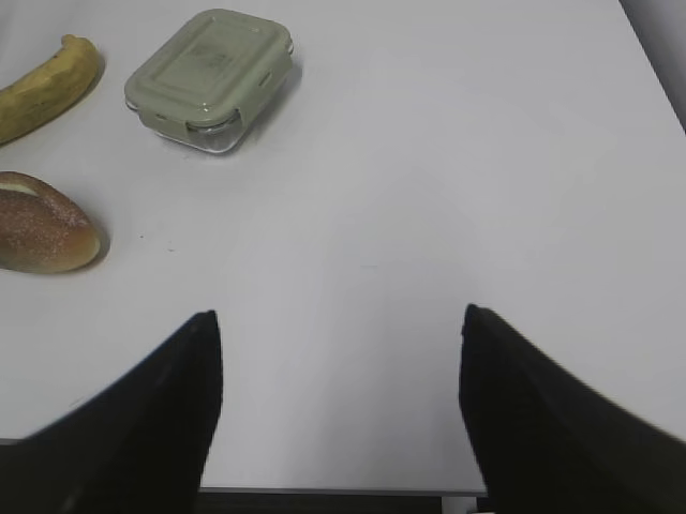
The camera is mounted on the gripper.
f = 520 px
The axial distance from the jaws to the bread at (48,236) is 23.4 cm.
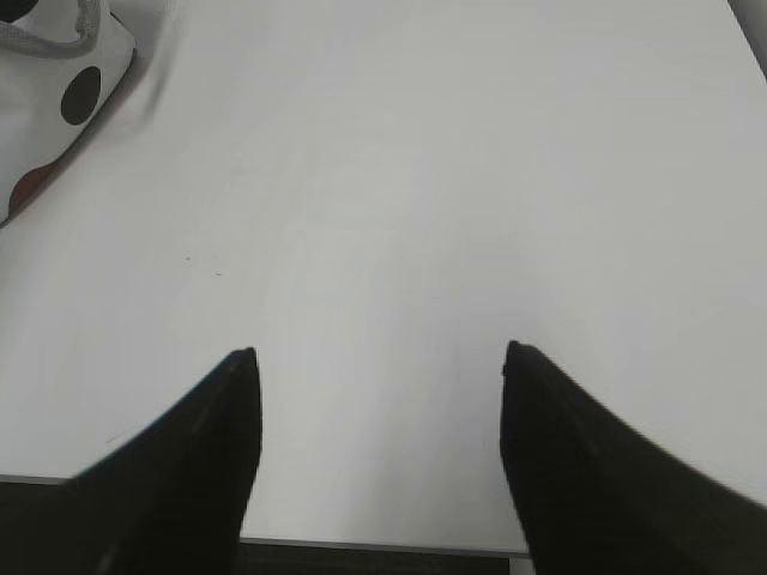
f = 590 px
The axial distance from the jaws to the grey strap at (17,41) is 30.7 cm.
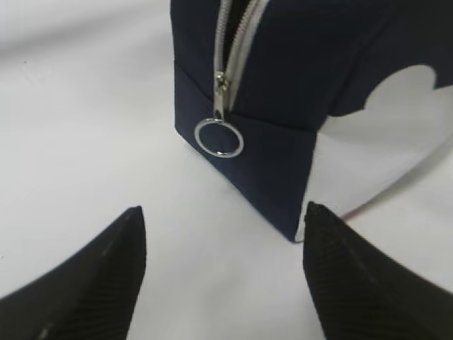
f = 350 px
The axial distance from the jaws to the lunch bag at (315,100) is 6.4 cm.
